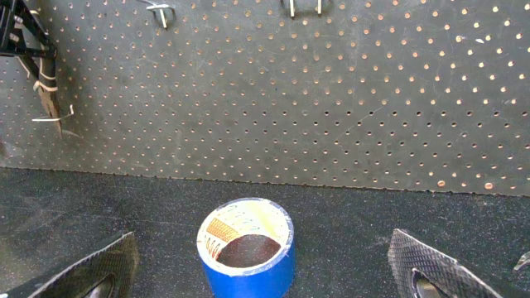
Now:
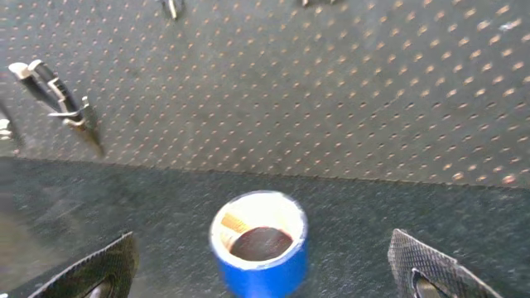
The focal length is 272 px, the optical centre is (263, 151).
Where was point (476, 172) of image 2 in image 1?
[458, 179]
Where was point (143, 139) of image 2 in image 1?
[130, 148]
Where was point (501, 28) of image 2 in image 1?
[476, 42]
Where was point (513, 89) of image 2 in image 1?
[488, 99]
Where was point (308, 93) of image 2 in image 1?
[296, 101]
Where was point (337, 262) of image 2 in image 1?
[324, 269]
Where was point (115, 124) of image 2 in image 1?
[102, 132]
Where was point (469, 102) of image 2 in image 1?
[448, 111]
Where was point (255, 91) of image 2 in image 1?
[244, 99]
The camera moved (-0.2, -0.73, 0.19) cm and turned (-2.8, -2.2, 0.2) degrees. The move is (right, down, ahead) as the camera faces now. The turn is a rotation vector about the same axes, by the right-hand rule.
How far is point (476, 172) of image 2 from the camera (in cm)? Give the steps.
In image 1: (458, 179)
Lens distortion: small
Without the rotation = (458, 179) rotated by (2.8, 2.2, -0.2) degrees = (474, 166)
Parallax in y = 166 - 172 = -6 px, too small to triangulate
Estimated depth ≈ 32.2 cm
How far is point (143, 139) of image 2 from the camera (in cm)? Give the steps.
In image 1: (130, 148)
Lens distortion: small
Without the rotation = (130, 148) rotated by (2.8, 2.2, -0.2) degrees = (142, 135)
Parallax in y = 135 - 139 = -4 px, too small to triangulate
Estimated depth ≈ 42.4 cm
